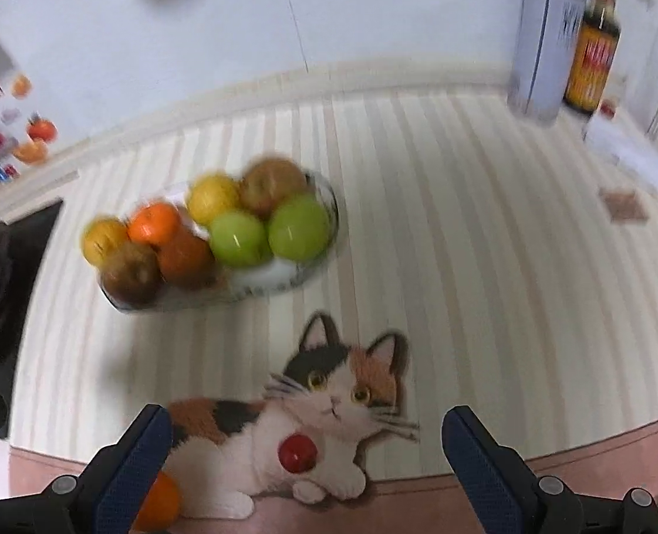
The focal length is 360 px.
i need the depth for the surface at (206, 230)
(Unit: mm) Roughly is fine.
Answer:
354 mm
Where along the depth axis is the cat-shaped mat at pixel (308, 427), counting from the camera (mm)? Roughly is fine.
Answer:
277 mm
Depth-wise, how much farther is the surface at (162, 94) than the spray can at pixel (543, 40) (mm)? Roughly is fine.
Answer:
136 mm
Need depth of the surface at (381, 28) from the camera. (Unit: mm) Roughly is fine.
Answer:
399 mm
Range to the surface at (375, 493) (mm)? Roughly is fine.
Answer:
243 mm
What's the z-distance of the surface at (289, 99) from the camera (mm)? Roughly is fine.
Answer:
481 mm
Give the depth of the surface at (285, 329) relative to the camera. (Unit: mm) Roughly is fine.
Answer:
323 mm
